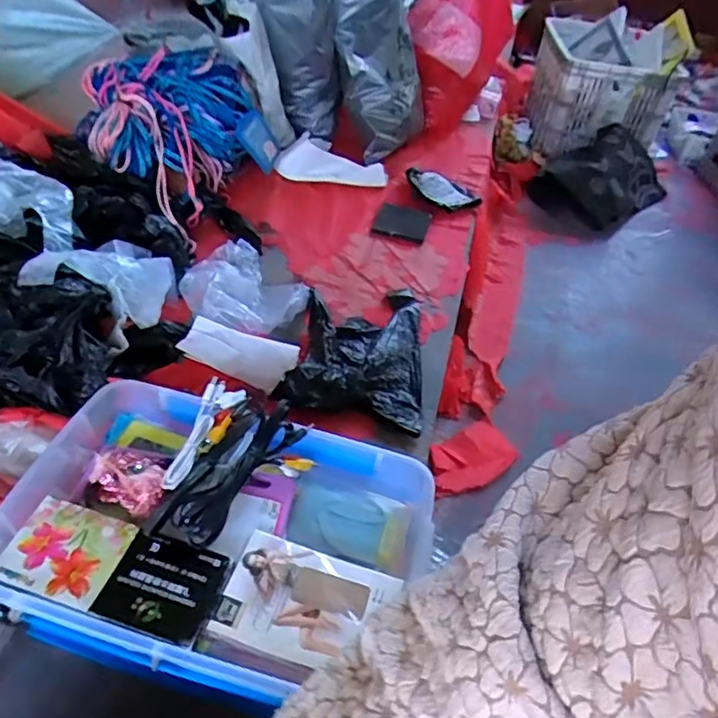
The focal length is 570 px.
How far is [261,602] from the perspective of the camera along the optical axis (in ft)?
1.577

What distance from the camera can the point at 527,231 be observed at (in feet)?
4.814

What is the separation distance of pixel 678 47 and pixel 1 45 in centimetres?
201.8

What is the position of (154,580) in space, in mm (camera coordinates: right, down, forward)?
(-171, 185, 477)

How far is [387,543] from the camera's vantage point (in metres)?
0.547

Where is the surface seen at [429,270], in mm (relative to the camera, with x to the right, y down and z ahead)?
(123, -154, 994)

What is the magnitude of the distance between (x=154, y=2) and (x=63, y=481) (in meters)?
1.721

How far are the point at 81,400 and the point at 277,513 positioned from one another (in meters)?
0.262

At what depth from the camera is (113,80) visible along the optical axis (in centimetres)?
94.9

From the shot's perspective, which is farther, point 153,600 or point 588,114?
point 588,114

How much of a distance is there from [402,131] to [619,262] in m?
0.661

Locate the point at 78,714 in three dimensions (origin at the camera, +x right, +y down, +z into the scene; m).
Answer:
(-0.254, 0.322, 0.515)

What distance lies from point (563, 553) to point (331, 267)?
0.806 meters

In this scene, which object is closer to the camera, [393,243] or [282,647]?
[282,647]

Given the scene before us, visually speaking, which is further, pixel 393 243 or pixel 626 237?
pixel 626 237

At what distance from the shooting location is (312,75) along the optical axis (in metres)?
1.176

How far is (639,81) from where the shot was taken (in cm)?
178.1

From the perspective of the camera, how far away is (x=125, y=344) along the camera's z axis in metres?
0.728

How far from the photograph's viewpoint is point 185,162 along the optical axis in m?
0.981

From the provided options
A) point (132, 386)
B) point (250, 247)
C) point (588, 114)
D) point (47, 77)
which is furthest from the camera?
point (588, 114)

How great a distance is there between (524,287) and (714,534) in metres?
1.248

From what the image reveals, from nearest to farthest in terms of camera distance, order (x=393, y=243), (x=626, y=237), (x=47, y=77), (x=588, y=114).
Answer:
(x=393, y=243)
(x=47, y=77)
(x=626, y=237)
(x=588, y=114)

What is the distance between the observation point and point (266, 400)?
743mm
